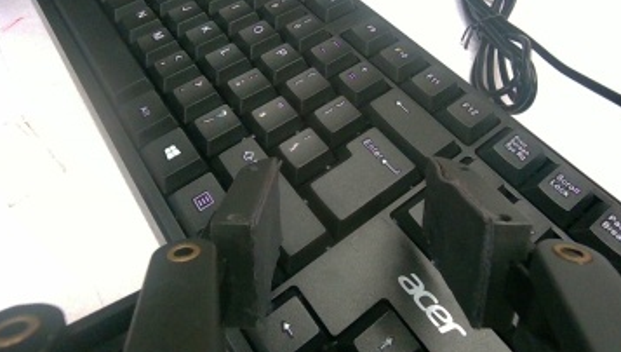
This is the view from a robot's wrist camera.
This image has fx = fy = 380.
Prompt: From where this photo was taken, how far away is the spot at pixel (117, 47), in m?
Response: 0.166

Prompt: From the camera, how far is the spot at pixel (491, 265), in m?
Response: 0.068

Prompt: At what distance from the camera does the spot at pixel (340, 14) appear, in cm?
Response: 17.4

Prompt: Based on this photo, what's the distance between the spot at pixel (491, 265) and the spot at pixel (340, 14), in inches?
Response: 5.6

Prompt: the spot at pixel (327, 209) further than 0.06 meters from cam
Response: Yes.

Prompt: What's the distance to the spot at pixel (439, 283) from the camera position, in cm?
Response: 11.3

